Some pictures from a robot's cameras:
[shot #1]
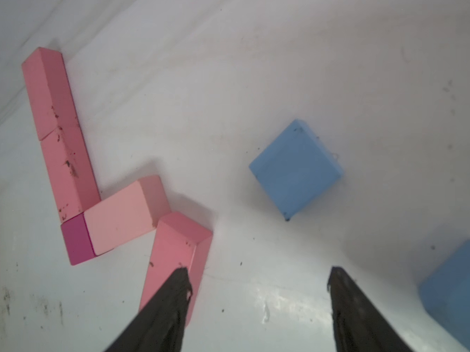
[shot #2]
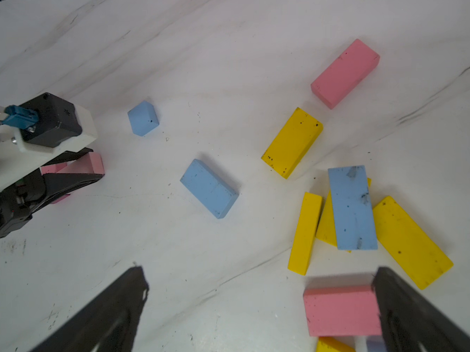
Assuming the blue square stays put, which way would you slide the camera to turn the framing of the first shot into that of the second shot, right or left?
right

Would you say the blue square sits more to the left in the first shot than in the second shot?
no

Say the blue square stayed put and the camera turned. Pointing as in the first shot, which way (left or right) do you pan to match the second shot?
right

